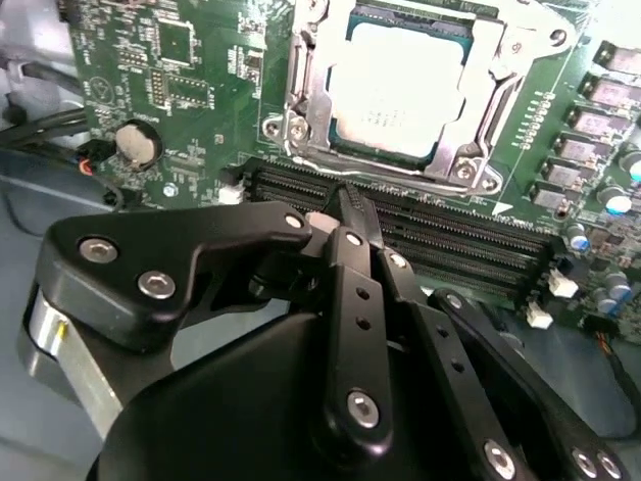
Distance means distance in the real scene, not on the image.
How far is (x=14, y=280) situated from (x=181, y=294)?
0.15 metres

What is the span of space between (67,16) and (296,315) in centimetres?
16.8

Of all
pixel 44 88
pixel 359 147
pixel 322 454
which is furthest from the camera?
pixel 44 88

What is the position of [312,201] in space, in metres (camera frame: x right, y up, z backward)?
(-0.004, 0.018, -0.190)

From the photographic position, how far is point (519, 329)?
7.66 inches

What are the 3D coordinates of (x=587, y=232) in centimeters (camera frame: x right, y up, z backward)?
(11.2, 0.3, -16.9)

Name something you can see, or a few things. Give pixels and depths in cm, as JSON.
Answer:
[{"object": "cpu", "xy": [402, 88], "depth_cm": 14.7}, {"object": "metal retention bracket", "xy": [301, 98], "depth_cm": 16.0}, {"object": "green motherboard", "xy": [187, 58], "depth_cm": 16.8}]

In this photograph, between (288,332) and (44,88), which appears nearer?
(288,332)

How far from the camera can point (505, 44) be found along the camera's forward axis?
0.13 meters

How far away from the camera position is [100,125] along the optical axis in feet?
0.65

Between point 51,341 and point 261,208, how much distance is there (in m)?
0.06

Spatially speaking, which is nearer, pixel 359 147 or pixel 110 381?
pixel 110 381

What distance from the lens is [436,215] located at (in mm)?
180

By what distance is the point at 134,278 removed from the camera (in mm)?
72

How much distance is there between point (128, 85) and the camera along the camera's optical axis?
183 mm

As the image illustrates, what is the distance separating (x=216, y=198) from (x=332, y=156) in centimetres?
6.9

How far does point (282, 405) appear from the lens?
0.222 feet

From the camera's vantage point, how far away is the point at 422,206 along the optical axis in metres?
0.18
